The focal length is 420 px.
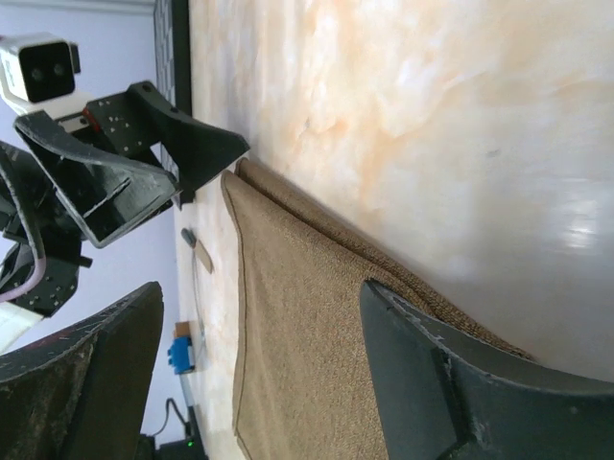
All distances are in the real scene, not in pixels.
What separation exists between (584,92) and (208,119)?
38.5cm

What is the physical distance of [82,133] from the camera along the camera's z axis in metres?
0.30

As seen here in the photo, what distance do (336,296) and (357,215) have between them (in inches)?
1.54

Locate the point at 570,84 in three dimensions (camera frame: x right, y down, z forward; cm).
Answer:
(5.3, -2.9, 8.7)

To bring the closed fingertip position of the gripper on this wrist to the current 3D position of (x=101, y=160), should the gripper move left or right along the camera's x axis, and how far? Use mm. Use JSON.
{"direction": "left", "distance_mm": 110}

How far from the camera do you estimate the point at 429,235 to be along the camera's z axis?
0.13 meters

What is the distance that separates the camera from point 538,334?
0.10 m

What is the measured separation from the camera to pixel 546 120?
92mm

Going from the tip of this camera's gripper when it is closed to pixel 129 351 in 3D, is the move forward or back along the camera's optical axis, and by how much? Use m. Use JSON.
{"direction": "back", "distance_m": 0.041}

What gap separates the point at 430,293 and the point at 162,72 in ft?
2.11

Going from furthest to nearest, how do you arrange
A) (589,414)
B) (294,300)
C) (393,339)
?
(294,300), (393,339), (589,414)

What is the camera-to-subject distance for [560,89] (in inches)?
3.50

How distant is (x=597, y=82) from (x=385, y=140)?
2.73 inches

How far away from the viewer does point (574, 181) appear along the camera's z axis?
0.288ft

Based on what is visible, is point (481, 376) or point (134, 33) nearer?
point (481, 376)

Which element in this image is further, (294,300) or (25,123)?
(25,123)

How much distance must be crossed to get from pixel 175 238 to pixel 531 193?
33.57 inches

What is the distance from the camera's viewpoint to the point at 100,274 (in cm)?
84.5

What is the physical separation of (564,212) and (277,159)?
0.572 feet

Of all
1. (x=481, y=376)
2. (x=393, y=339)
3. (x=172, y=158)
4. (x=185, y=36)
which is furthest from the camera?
(x=185, y=36)

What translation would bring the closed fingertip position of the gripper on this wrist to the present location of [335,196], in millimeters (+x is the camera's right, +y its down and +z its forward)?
(28, -36, 34)

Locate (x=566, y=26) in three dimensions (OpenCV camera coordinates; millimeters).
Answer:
(52, -41, 87)

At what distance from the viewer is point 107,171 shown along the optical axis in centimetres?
25.4

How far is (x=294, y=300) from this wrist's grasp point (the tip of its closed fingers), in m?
0.08

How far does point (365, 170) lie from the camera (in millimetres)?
159

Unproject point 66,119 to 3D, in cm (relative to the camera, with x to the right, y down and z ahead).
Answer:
(-17.7, -8.2, 29.1)

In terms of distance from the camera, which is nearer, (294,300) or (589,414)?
(589,414)
